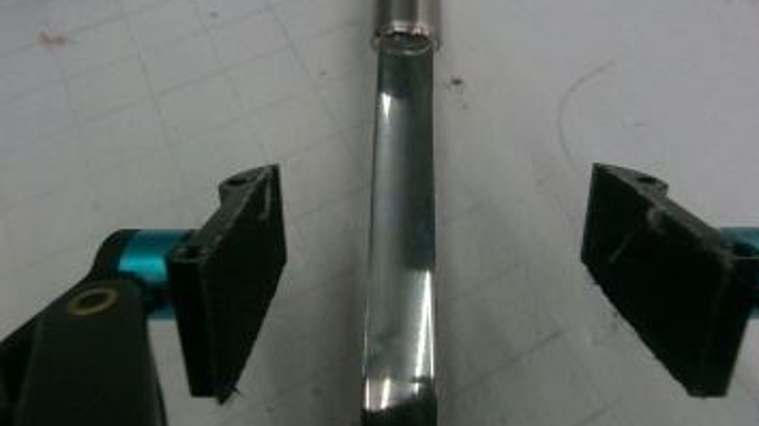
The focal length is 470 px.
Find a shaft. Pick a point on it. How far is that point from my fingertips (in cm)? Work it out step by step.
Where the fingertips would meet: at (422, 204), depth: about 11.2 cm
Shaft: at (399, 187), depth: about 12.0 cm
Ahead = object depth - fingertip depth = 12.0 - 11.2 = 0.8 cm
Right of the fingertips: about -0.5 cm
Down from the fingertips: about -0.4 cm
Total distance = sqrt(ahead^2 + right^2 + down^2) = sqrt(0.8^2 + (-0.5)^2 + (-0.4)^2) = 1.0 cm
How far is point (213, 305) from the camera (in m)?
0.066
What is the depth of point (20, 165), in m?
0.137
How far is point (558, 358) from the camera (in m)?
0.115
